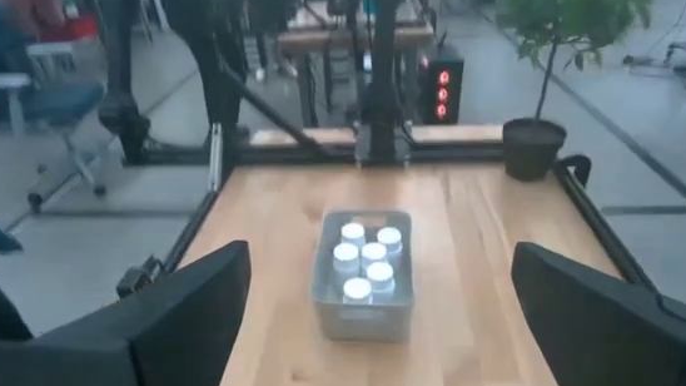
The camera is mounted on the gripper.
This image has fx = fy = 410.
Camera-to-surface at (674, 260) range?
a: 273.5 cm
b: 122.3 cm
c: 182.9 cm
d: 409.0 cm

c

Camera-to-surface at (346, 189) range?
a: 44.8 cm
b: 86.7 cm

b

Camera-to-surface at (685, 223) range?
a: 203.4 cm
b: 341.5 cm

a

Camera-to-surface at (606, 206) range?
a: 127.8 cm
b: 218.9 cm
c: 74.6 cm

b

